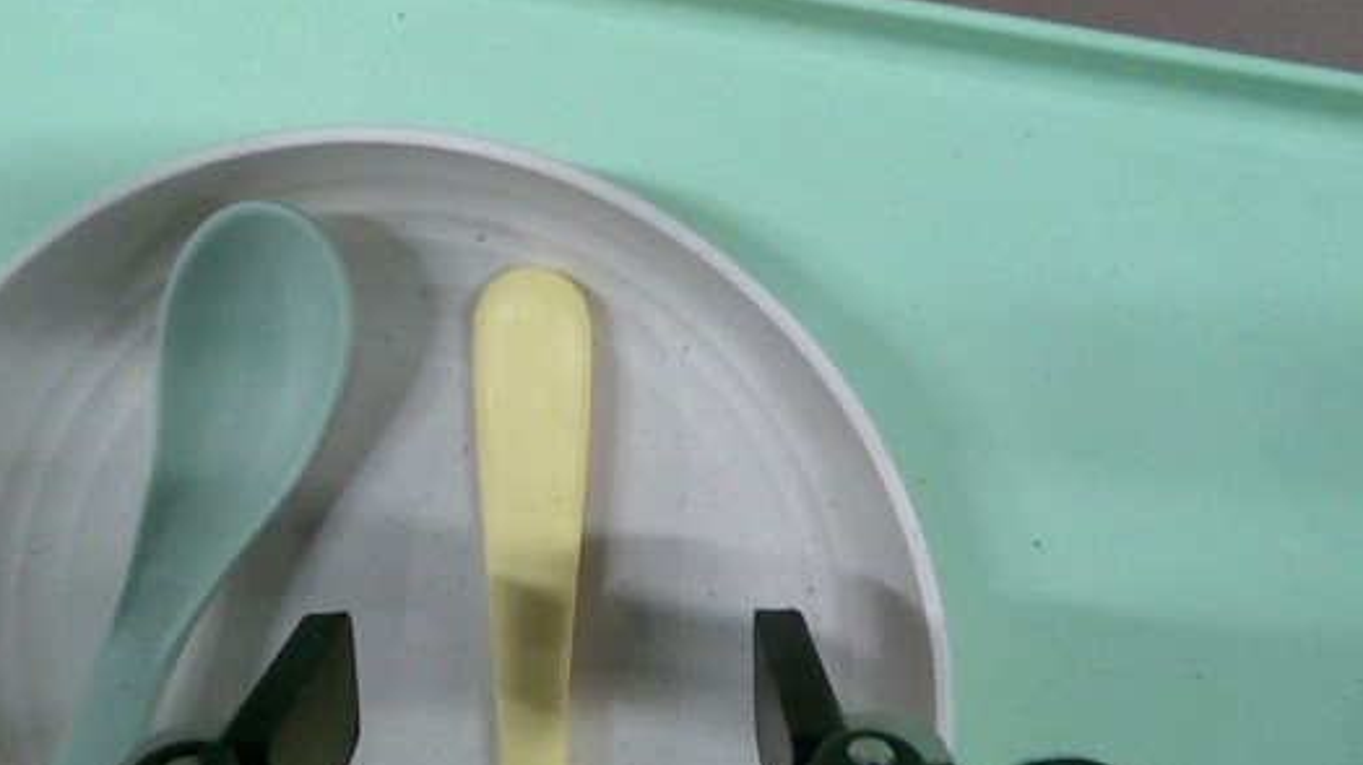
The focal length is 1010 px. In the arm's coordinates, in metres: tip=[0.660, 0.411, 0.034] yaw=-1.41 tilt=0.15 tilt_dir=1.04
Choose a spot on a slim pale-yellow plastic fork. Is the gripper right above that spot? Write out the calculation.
Slim pale-yellow plastic fork: at (531, 547)
Going straight down, the gripper lands at: (575, 604)
Error right in the image ≈ -0.007 m
Error up in the image ≈ 0.011 m
Image right, in the arm's axes = (cos(yaw), sin(yaw)) = (cos(-1.41), sin(-1.41)) = (0.160, -0.987)
Image up, in the arm's axes = (-sin(yaw), cos(yaw)) = (0.987, 0.160)
Move = error right * image right + error up * image up = -0.007 * (0.160, -0.987) + 0.011 * (0.987, 0.160) = (0.010, 0.009) m
New position = tip + move = (0.660, 0.411) + (0.010, 0.009) = (0.670, 0.420) m
Distance to move = sqrt(0.010^2 + 0.009^2) = 0.013 m
Lined up (within 0.02 m)? 0.013 < 0.02, so yes
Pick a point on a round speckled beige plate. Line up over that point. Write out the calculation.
Round speckled beige plate: at (745, 443)
Going straight down, the gripper lands at: (575, 604)
Error right in the image ≈ 0.032 m
Error up in the image ≈ 0.029 m
Image right, in the arm's axes = (cos(yaw), sin(yaw)) = (cos(-1.41), sin(-1.41)) = (0.160, -0.987)
Image up, in the arm's axes = (-sin(yaw), cos(yaw)) = (0.987, 0.160)
Move = error right * image right + error up * image up = 0.032 * (0.160, -0.987) + 0.029 * (0.987, 0.160) = (0.034, -0.027) m
New position = tip + move = (0.660, 0.411) + (0.034, -0.027) = (0.694, 0.384) m
Distance to move = sqrt(0.034^2 + (-0.027)^2) = 0.043 m
Already lined up (within 0.02 m)? 0.043 >= 0.02, so no
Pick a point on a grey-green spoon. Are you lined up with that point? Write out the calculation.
Grey-green spoon: at (211, 443)
Going straight down, the gripper lands at: (575, 604)
Error right in the image ≈ -0.065 m
Error up in the image ≈ 0.032 m
Image right, in the arm's axes = (cos(yaw), sin(yaw)) = (cos(-1.41), sin(-1.41)) = (0.160, -0.987)
Image up, in the arm's axes = (-sin(yaw), cos(yaw)) = (0.987, 0.160)
Move = error right * image right + error up * image up = -0.065 * (0.160, -0.987) + 0.032 * (0.987, 0.160) = (0.021, 0.069) m
New position = tip + move = (0.660, 0.411) + (0.021, 0.069) = (0.681, 0.480) m
Distance to move = sqrt(0.021^2 + 0.069^2) = 0.072 m
Lined up (within 0.02 m)? 0.072 >= 0.02, so no
